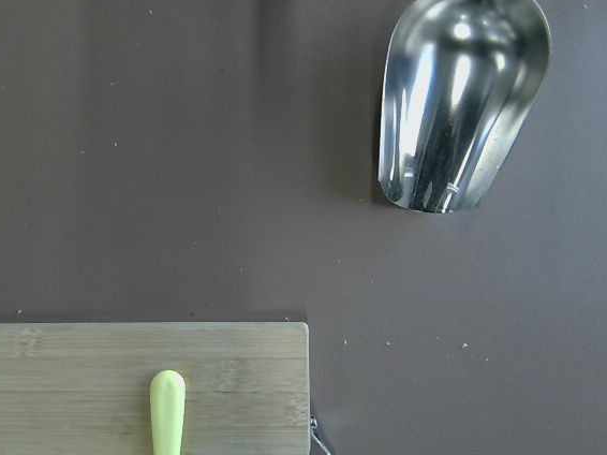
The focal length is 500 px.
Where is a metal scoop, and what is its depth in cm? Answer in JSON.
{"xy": [471, 44], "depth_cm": 31.3}
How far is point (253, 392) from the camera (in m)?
0.323
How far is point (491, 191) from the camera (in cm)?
33.8
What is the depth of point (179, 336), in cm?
32.6
